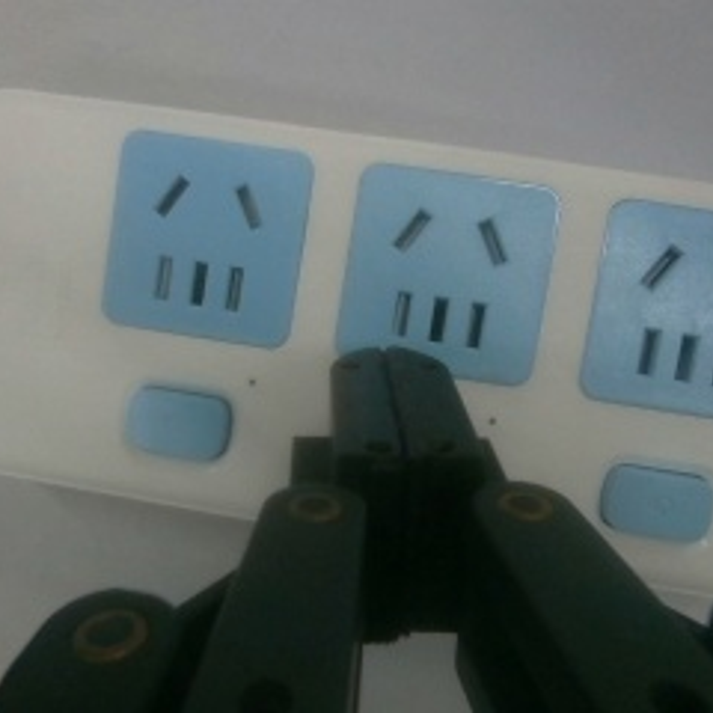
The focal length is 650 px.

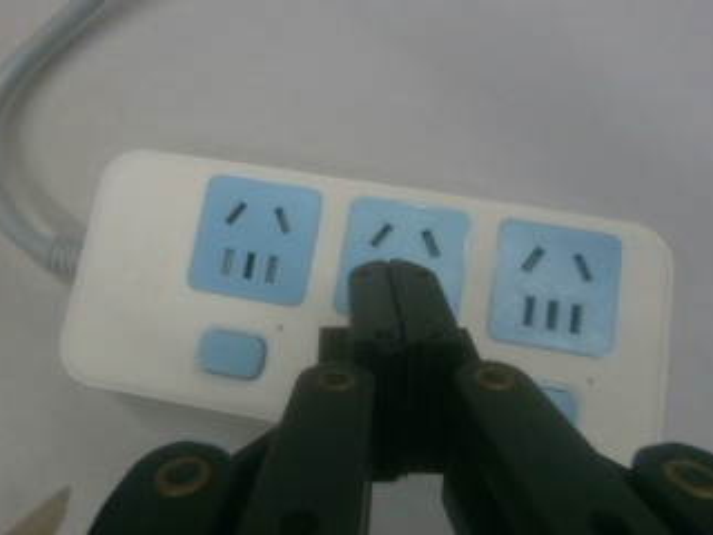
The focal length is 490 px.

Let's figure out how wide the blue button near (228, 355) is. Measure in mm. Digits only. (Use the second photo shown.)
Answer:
12
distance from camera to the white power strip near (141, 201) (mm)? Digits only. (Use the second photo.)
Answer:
140
